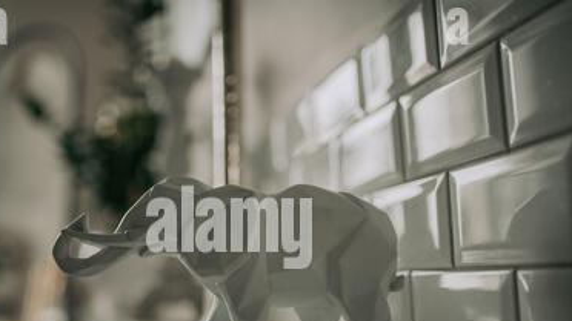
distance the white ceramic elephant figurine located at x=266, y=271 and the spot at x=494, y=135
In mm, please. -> 177 mm
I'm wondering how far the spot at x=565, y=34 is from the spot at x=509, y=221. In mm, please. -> 120 mm
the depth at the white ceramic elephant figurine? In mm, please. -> 524 mm
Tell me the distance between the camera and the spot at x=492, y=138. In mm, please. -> 543 mm
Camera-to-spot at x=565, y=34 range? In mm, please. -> 486 mm
